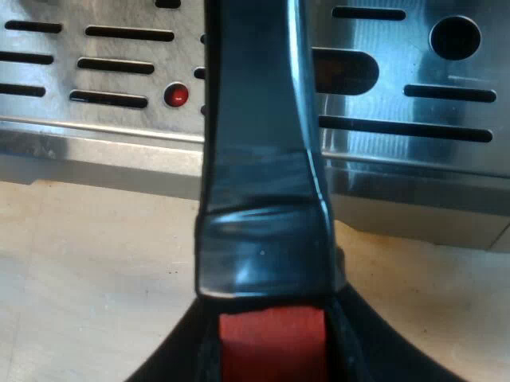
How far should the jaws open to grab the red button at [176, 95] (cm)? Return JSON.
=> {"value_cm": 1}
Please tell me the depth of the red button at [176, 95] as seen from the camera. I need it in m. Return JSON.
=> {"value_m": 0.21}
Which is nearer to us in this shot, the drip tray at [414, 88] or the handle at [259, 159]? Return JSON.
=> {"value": "handle"}
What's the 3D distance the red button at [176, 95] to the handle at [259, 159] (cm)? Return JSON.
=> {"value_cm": 13}
